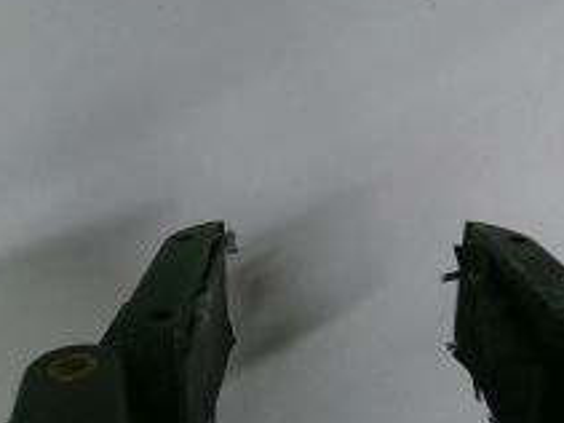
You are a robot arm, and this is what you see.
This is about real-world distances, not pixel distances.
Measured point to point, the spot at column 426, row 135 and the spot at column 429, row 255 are 3.0 cm apart.
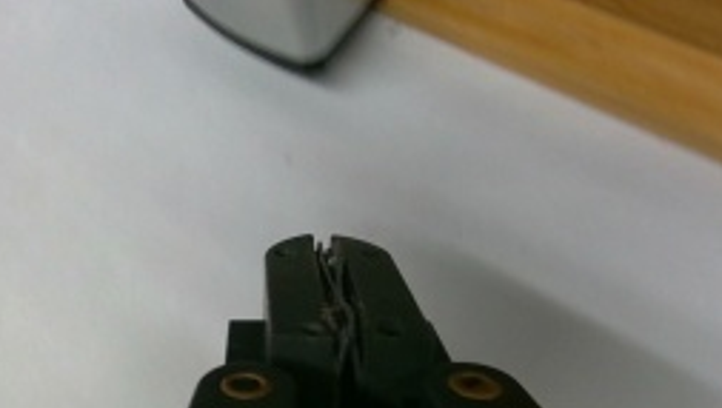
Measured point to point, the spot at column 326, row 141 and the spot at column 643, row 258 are 8.5 cm apart.
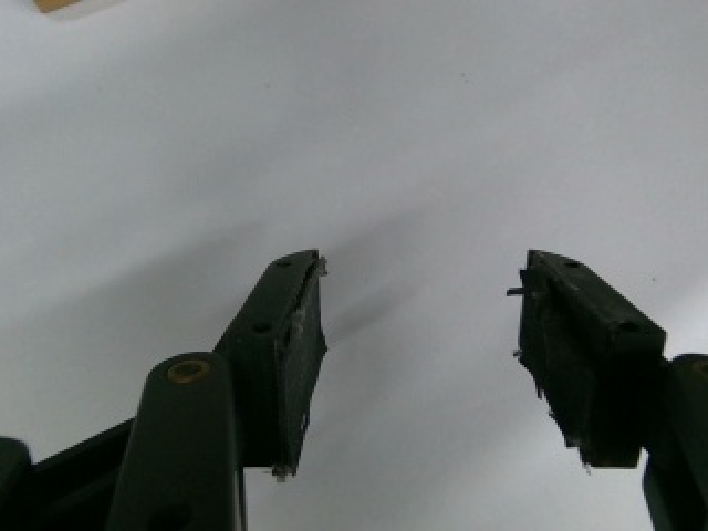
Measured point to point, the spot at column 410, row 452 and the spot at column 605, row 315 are 9.7 cm apart.
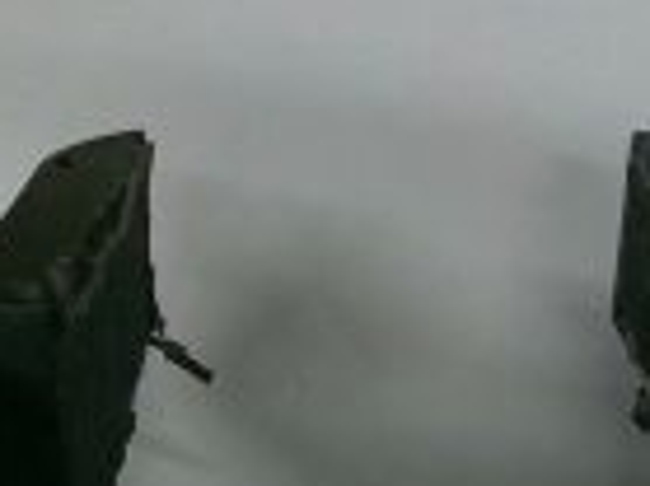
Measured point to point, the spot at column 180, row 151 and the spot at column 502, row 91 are 4.3 cm apart.
